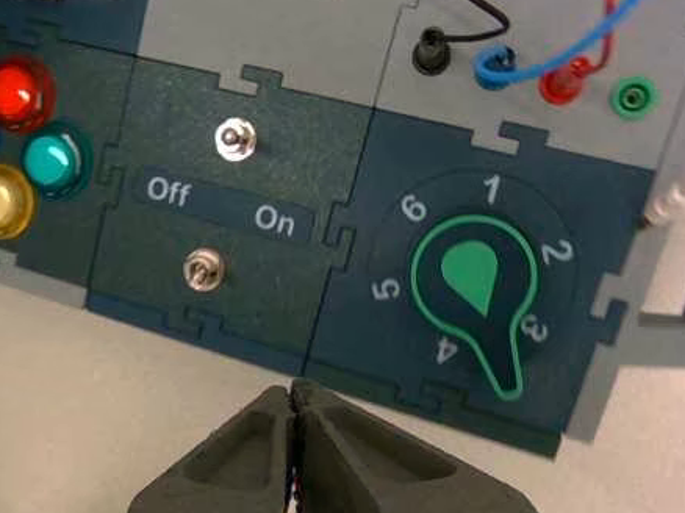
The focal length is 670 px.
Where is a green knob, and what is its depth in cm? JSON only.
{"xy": [477, 282], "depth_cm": 22.6}
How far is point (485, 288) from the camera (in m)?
0.225
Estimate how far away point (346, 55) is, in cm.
24.9
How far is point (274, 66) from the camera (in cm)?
25.7
